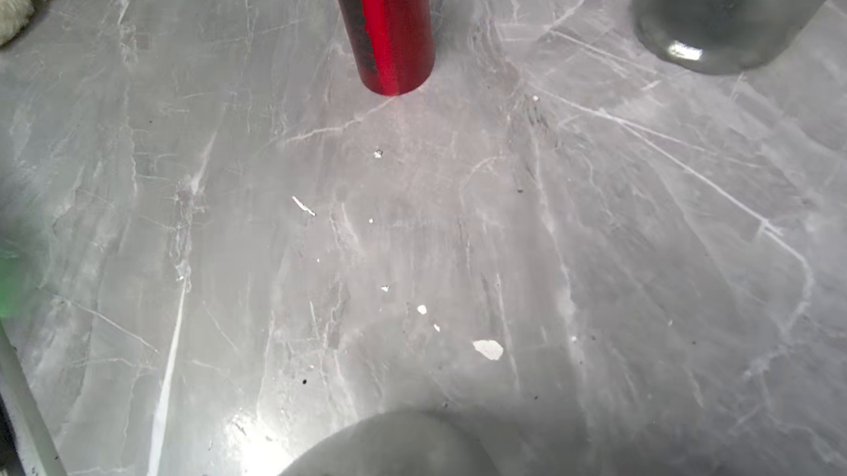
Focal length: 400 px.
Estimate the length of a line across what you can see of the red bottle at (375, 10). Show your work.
Physical size: about 4.5 cm
Endpoints: (342, 14), (428, 6)
Apparent size = sqrt((428 - 342)^2 + (14 - 6)^2) = 86 px
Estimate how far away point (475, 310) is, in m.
0.19
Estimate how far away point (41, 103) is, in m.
0.29
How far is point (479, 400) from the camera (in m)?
0.18
